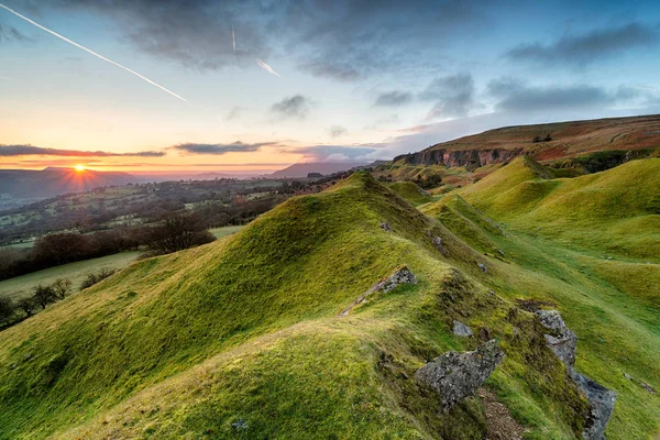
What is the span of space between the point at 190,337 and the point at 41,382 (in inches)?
509

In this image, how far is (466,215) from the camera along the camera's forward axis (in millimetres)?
50531

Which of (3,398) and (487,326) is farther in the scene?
(3,398)

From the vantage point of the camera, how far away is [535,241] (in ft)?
175

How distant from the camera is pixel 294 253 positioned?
21.9m

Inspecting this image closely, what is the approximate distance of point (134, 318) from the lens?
2222cm

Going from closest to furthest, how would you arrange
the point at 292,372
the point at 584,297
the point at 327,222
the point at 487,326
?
the point at 292,372 < the point at 487,326 < the point at 327,222 < the point at 584,297

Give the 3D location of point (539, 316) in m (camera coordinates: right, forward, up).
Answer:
(12.94, 17.30, -5.94)

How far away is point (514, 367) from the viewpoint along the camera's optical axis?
1282 centimetres

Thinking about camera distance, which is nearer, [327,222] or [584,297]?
[327,222]

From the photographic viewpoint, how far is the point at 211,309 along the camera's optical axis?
19391 mm

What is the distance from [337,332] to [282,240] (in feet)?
43.0

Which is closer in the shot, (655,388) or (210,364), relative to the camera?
(210,364)

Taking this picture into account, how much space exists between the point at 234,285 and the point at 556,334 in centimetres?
2044

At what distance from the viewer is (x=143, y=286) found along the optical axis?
97.7 ft

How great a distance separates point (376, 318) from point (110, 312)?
24779 millimetres

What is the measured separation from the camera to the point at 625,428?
14500mm

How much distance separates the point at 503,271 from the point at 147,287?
3685cm

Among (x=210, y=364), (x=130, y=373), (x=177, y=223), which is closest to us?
(x=210, y=364)

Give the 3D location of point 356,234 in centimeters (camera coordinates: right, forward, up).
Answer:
(215, 2233, -118)

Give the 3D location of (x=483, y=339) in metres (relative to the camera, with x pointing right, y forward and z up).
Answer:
(7.45, 13.60, -5.79)

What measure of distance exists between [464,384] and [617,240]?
58238mm

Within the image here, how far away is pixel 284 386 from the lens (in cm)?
877
